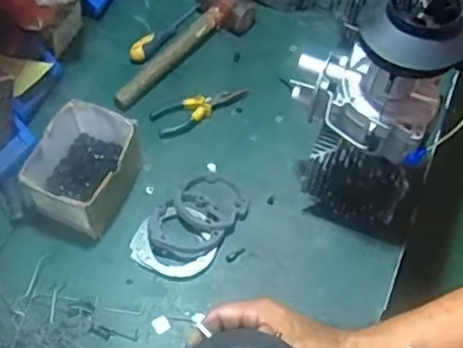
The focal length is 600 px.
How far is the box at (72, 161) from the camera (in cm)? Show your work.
Opposite edges: (114, 111), (53, 221)
Real span across the view ≈ 17.4 cm
Apparent span = √((114 − 53)² + (221 − 111)²) = 126 px
Depth = focal length × real span / apparent span = 600 × 17.4 / 126 = 82.9 cm
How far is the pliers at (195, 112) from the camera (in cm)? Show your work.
Opposite edges: (158, 132), (249, 91)
Real span across the view ≈ 15.3 cm
Apparent span = √((249 − 158)² + (132 − 91)²) = 100 px
Depth = focal length × real span / apparent span = 600 × 15.3 / 100 = 91.8 cm
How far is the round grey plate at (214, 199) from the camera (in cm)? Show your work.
Opposite edges: (171, 203), (248, 203)
Real span across the view ≈ 10.8 cm
Apparent span = 248 − 171 = 77 px
Depth = focal length × real span / apparent span = 600 × 10.8 / 77 = 84.2 cm
